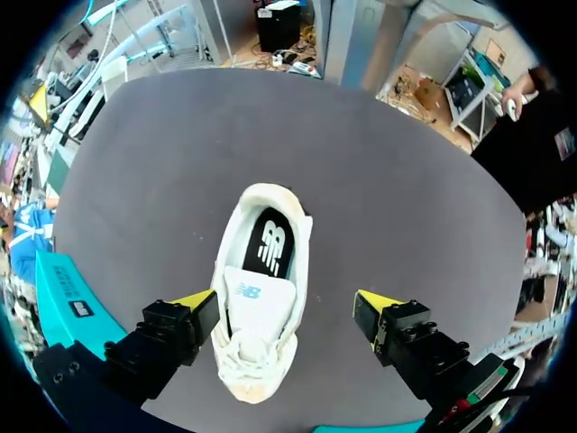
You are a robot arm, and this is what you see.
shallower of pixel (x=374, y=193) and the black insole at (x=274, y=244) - The black insole at (x=274, y=244)
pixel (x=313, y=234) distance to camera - 26.4 cm
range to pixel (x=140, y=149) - 31.1 cm
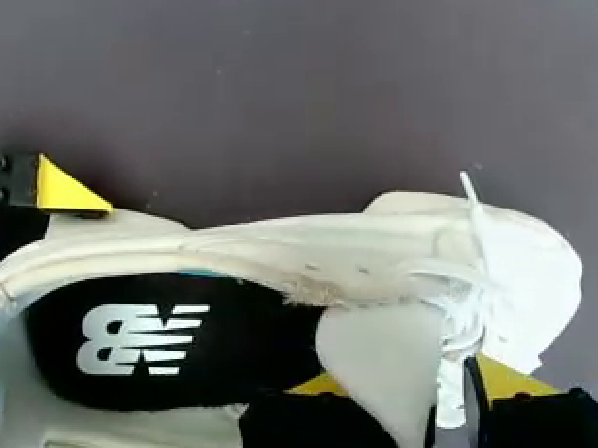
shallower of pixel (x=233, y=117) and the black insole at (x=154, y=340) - The black insole at (x=154, y=340)
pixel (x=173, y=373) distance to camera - 15.8 cm
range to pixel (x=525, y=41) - 23.0 cm
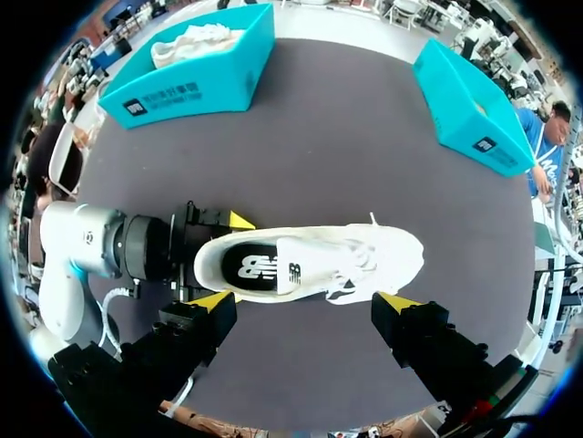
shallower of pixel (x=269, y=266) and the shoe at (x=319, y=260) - The shoe at (x=319, y=260)
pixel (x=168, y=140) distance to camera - 28.7 cm
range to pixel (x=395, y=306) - 8.6 cm
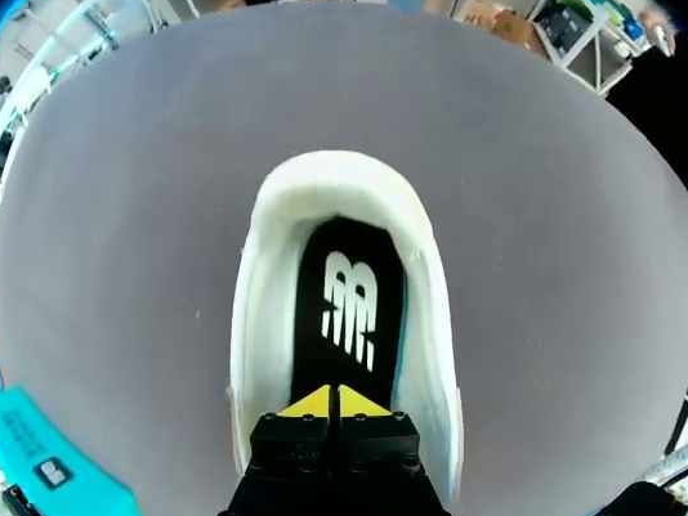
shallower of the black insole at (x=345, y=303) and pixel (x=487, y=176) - The black insole at (x=345, y=303)
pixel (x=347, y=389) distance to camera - 10.0 cm
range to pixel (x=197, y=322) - 17.9 cm
